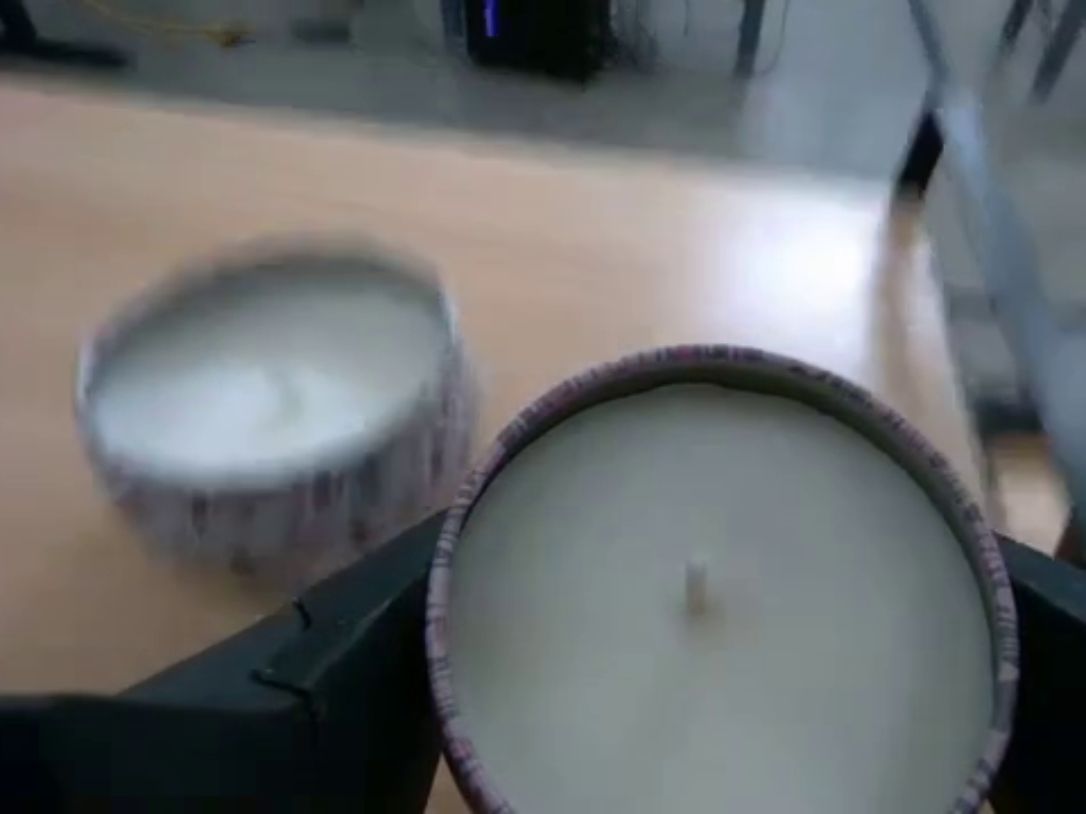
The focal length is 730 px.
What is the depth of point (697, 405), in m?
0.085
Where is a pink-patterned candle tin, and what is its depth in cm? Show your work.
Position in the image: (725, 641)
Edge pixels: (431, 579), (1007, 579)
Apparent size = 1007 − 431 = 576 px
Real size ≈ 6.1 cm
Distance from the camera = focal length × real size ÷ apparent size = 730 × 6.1 ÷ 576 = 7.7 cm
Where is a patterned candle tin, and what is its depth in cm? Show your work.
Position in the image: (279, 527)
Edge pixels: (111, 494), (455, 322)
Apparent size = √((455 − 111)² + (494 − 322)²) = 385 px
Real size ≈ 5.9 cm
Distance from the camera = focal length × real size ÷ apparent size = 730 × 5.9 ÷ 385 = 11.2 cm
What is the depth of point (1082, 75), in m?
2.555
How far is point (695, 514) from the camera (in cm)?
8.1
